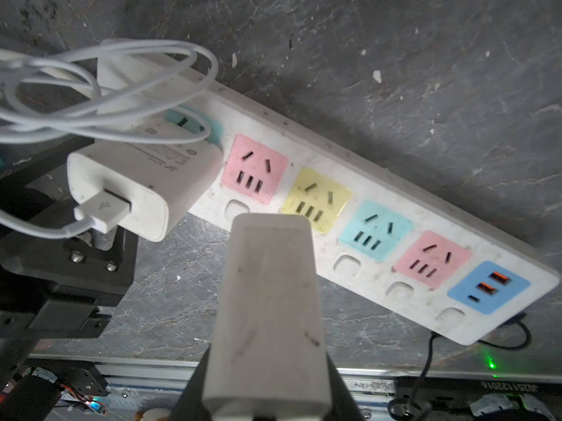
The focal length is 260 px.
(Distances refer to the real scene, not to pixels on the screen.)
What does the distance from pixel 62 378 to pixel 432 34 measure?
57.7cm

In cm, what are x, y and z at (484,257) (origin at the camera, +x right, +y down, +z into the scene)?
(12.6, 2.7, 16.6)

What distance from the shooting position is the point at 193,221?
21.6 centimetres

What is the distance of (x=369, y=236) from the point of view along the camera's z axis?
0.171m

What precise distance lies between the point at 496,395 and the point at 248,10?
1.209 feet

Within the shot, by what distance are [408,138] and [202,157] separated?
0.418 feet

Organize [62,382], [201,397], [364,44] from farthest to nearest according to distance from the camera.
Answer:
1. [62,382]
2. [364,44]
3. [201,397]

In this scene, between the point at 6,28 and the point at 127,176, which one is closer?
the point at 127,176

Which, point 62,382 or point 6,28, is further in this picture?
point 62,382

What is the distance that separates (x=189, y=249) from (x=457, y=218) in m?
0.205

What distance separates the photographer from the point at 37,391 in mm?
356

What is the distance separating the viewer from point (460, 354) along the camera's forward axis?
25.0 centimetres

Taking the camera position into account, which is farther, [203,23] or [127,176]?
[203,23]

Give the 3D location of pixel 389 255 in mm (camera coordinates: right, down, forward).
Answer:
(72, 28, 175)

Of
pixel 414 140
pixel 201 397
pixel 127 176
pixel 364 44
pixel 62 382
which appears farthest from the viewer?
pixel 62 382

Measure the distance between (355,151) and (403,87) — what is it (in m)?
0.042

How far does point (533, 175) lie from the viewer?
16.7cm

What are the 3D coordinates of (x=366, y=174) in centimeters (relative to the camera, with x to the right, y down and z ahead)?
(5.0, -2.0, 15.5)

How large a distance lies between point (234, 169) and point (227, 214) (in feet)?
0.106

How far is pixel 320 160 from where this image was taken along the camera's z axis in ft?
0.504

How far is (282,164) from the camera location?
0.158 meters

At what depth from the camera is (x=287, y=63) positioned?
6.05 inches

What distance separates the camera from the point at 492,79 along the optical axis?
146 mm
